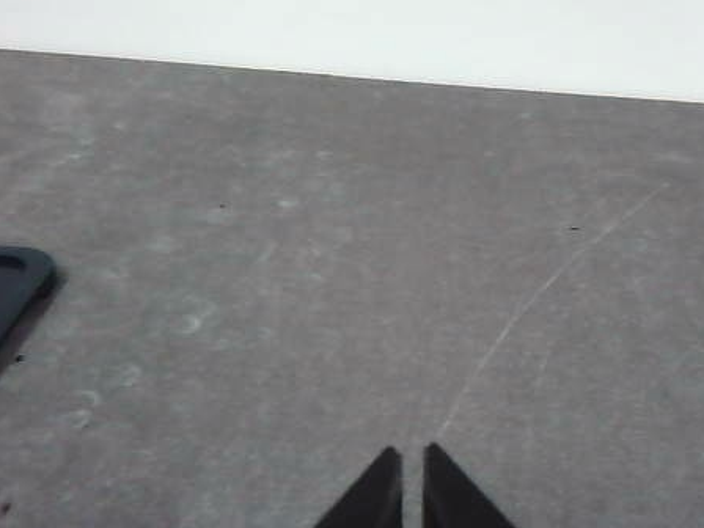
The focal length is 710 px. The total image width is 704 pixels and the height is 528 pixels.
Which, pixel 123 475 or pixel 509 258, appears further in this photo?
pixel 509 258

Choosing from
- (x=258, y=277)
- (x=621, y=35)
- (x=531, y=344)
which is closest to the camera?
(x=531, y=344)

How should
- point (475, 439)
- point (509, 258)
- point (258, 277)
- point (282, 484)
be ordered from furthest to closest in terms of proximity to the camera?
point (509, 258)
point (258, 277)
point (475, 439)
point (282, 484)

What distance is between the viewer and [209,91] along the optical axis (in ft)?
2.07

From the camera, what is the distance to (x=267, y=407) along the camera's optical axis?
0.30 m

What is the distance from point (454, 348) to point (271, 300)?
0.320 feet

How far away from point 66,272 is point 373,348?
0.17m

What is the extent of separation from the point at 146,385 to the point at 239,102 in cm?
36.0

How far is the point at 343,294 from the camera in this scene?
37.2 centimetres

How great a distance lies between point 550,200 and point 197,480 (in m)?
0.32

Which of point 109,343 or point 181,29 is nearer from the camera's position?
point 109,343

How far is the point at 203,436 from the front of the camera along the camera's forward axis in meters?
0.28

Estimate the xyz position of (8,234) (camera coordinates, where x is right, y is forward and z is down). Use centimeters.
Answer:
(-18.8, 40.9, -1.5)

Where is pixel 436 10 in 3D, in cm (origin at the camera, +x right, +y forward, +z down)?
(7.5, 63.7, -22.4)

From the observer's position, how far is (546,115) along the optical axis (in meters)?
0.63

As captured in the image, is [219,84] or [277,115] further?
[219,84]

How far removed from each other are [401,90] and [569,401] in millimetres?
428

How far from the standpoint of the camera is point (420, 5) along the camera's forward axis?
0.64m

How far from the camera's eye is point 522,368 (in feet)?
1.06

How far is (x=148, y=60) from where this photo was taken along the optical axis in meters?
0.69

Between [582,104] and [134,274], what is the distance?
459 millimetres

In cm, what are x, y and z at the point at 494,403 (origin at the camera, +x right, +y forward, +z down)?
(6.2, 30.3, 6.1)

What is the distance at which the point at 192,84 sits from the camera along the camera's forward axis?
0.65 meters
